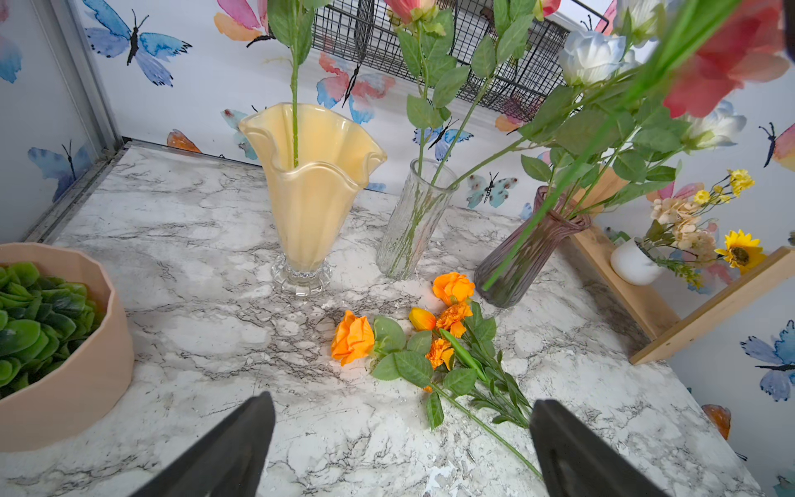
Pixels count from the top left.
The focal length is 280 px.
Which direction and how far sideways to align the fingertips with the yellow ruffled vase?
Left by 8.8cm.
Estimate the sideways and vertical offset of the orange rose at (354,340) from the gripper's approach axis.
Left by 6.0cm and down by 16.8cm.
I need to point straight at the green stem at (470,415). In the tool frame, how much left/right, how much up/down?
Right by 9.4cm and down by 26.5cm.
